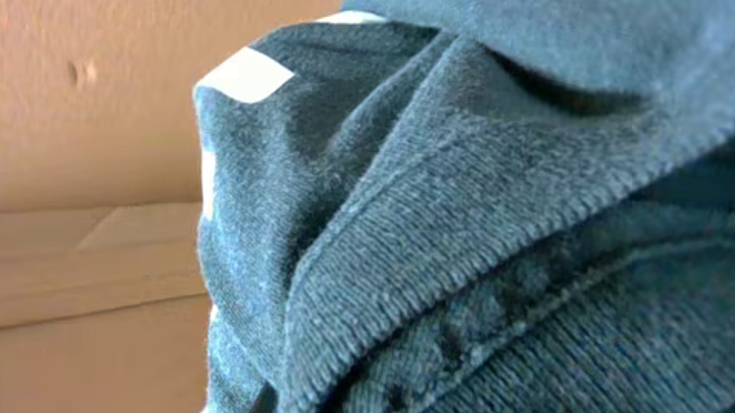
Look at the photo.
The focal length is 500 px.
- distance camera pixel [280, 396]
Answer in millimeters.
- 68 mm
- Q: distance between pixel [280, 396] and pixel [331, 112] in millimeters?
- 66 mm
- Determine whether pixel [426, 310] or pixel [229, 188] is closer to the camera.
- pixel [426, 310]
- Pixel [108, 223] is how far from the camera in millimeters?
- 489 mm
